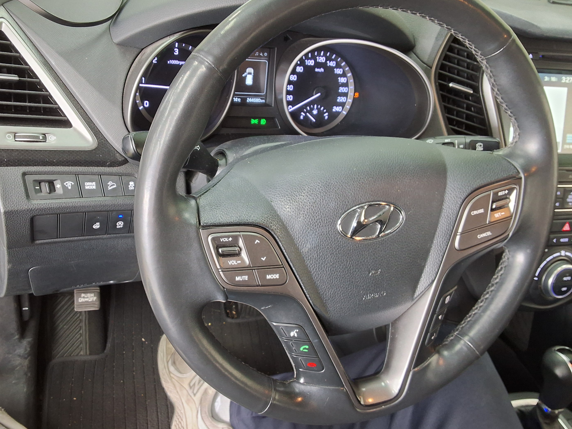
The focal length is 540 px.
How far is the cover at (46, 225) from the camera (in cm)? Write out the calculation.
Edges: (44, 215), (44, 239)
True size ≈ 2.4 cm
Size in the image = 239 - 215 = 24 px
Distance from the camera = focal length * true size / size in the image = 540 * 2.4 / 24 = 54.0 cm
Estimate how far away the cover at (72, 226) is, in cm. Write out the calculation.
Edges: (59, 225), (83, 225)
True size ≈ 2.4 cm
Size in the image = 83 - 59 = 24 px
Distance from the camera = focal length * true size / size in the image = 540 * 2.4 / 24 = 54.0 cm
